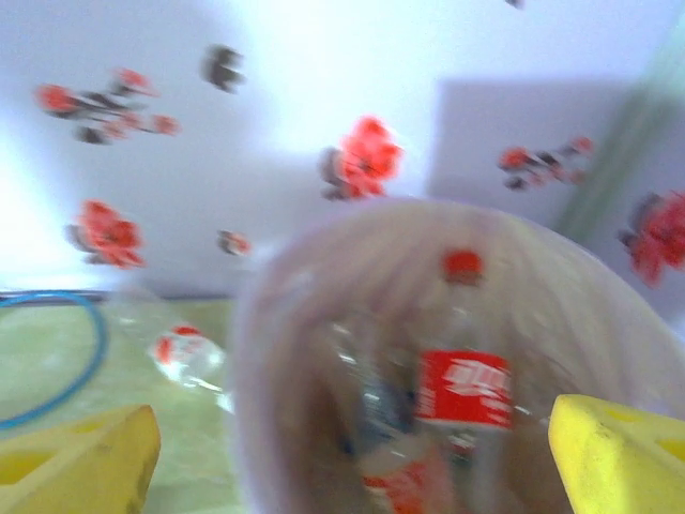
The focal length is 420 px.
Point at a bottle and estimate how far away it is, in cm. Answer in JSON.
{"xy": [465, 396], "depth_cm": 27.2}
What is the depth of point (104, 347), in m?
0.544
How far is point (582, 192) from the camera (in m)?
0.512
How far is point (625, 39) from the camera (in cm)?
38.6
